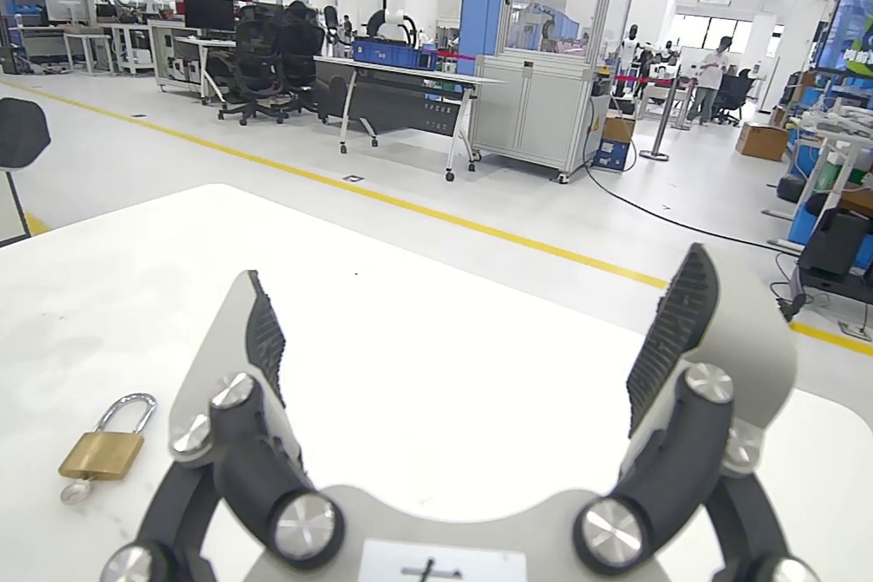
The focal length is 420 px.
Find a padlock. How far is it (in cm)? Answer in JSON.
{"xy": [102, 454], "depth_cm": 28.4}
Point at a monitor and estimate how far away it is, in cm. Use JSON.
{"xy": [206, 11], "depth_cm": 451.9}
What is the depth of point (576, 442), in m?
0.347
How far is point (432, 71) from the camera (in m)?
3.216
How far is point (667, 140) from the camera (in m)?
4.961
